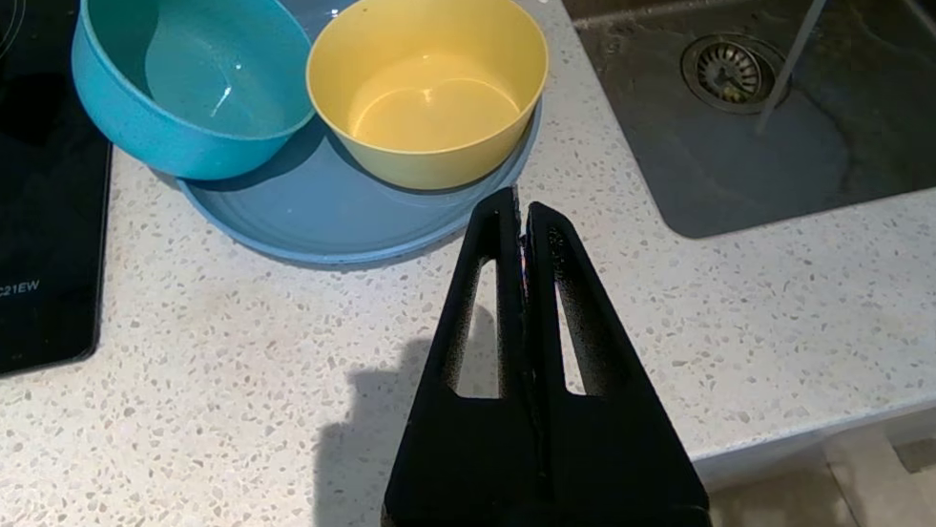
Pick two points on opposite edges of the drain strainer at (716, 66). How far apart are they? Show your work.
Real size: about 8.9 cm
Edges: (684, 55), (772, 86)
Apparent size = sqrt((772 - 684)^2 + (86 - 55)^2) = 93 px
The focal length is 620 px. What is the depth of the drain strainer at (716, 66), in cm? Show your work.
Distance from the camera = focal length * real size / apparent size = 620 * 8.9 / 93 = 59.3 cm
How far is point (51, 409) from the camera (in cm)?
27.8
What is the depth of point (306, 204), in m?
0.32
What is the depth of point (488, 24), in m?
0.33
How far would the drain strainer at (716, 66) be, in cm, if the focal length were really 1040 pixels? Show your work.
Distance from the camera = focal length * real size / apparent size = 1040 * 8.9 / 93 = 99.5 cm
